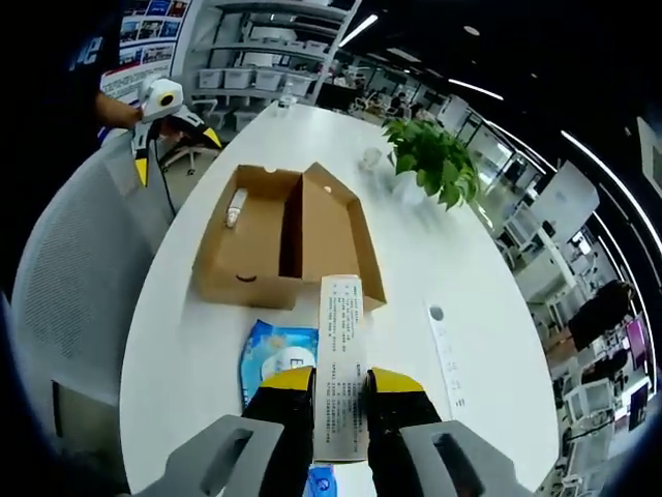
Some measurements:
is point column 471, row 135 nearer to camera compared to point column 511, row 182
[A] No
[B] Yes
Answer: A
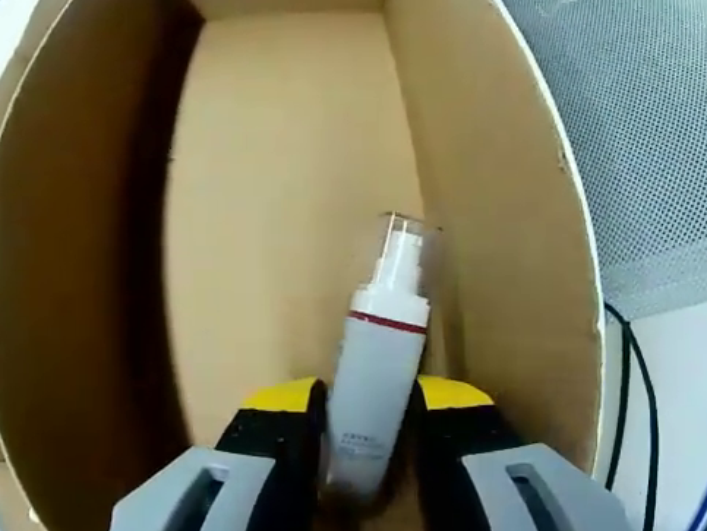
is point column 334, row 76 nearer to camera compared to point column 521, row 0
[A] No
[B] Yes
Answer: B
